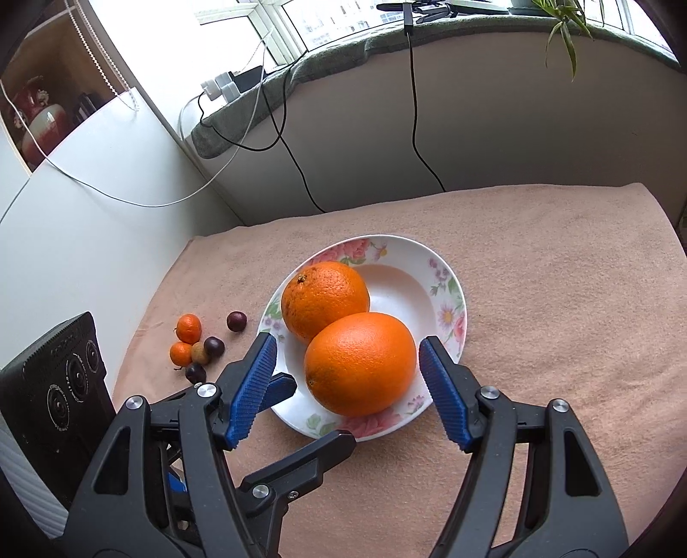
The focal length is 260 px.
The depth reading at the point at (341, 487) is 14.3 centimeters.
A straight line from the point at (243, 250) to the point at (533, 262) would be 37.7 centimeters long.
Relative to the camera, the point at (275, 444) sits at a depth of 18.4 centimeters.
